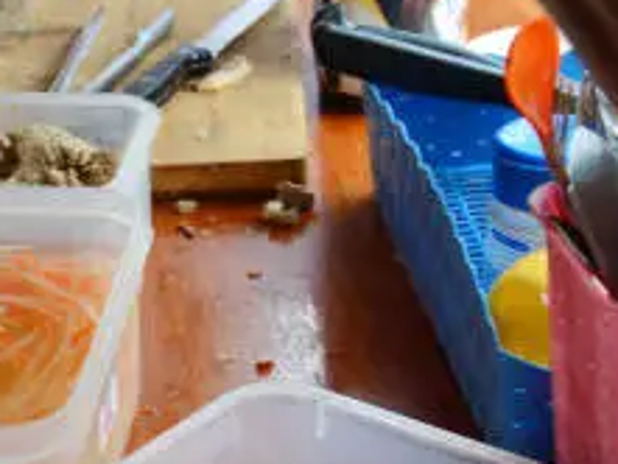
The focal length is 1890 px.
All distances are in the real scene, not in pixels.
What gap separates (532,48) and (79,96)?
38cm

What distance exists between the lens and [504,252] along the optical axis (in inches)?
42.3

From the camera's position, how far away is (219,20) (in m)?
1.49

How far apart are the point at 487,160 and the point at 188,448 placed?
0.32 meters

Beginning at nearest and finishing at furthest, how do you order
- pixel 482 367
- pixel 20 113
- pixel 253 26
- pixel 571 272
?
1. pixel 571 272
2. pixel 482 367
3. pixel 20 113
4. pixel 253 26

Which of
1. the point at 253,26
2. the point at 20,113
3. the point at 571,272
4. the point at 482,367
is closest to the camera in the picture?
the point at 571,272

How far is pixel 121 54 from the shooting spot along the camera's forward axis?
56.6 inches

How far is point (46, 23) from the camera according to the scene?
59.5 inches

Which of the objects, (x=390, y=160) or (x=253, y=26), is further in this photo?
(x=253, y=26)

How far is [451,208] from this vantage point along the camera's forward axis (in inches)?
43.6

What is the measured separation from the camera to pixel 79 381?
3.02 feet

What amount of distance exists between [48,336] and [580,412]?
0.30 metres

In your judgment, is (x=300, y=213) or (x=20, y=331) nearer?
(x=20, y=331)

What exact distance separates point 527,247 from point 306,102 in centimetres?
40

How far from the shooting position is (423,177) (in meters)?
1.15

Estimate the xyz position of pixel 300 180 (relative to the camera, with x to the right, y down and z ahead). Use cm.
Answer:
(-1, -4, 132)

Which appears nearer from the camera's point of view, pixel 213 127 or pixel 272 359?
pixel 272 359

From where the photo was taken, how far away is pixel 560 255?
859 millimetres

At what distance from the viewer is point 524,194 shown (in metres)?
1.10

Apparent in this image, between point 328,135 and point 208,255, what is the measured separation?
20 centimetres

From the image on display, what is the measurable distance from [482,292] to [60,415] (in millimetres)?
254

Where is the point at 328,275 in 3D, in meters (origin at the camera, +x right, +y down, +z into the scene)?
(0.01, 0.03, 1.23)

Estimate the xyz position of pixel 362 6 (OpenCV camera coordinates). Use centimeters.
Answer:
(4, -16, 135)
